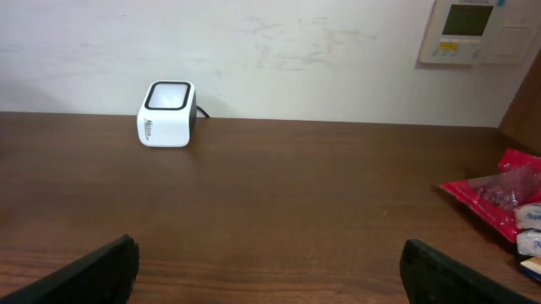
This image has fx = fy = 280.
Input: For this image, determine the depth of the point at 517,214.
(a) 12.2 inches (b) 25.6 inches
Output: a
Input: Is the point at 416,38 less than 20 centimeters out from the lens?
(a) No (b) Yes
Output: a
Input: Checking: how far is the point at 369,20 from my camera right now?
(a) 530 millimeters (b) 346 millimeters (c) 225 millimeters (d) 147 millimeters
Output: a
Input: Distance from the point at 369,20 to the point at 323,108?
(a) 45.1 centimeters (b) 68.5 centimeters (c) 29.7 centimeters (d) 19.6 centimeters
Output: d
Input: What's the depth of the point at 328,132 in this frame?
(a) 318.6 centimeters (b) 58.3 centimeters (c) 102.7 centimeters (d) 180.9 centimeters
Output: b
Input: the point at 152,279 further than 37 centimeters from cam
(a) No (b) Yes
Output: a
